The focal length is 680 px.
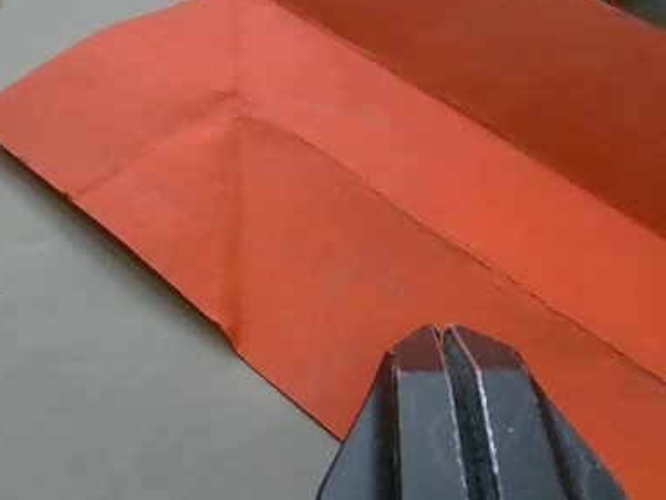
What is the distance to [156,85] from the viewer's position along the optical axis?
0.135 m

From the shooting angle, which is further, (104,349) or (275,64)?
(275,64)

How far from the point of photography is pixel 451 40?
5.76 inches

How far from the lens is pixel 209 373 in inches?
4.09

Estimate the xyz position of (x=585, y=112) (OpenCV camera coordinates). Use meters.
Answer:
(0.050, -0.027, 0.132)

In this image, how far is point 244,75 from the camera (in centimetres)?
14.0

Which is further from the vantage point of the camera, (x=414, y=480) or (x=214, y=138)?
(x=214, y=138)

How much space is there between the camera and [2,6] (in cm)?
16.5

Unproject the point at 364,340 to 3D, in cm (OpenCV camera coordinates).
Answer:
(0.5, 1.4, 10.1)

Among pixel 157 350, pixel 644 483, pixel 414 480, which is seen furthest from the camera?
pixel 157 350

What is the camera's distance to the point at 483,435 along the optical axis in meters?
0.065

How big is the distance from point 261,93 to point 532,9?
0.061 metres

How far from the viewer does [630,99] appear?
0.131 m

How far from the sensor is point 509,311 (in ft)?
0.346

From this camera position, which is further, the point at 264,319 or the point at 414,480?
the point at 264,319

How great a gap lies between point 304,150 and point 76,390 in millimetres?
56

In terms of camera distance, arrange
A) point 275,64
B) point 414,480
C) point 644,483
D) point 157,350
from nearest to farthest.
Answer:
point 414,480 < point 644,483 < point 157,350 < point 275,64

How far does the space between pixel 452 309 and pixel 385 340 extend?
0.041ft

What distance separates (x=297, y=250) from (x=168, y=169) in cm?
2.8

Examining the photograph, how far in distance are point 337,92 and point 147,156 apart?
40 mm

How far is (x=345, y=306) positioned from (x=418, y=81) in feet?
0.202

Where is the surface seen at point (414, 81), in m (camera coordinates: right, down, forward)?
(0.017, -0.035, 0.146)

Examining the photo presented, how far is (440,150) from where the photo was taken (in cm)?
13.1
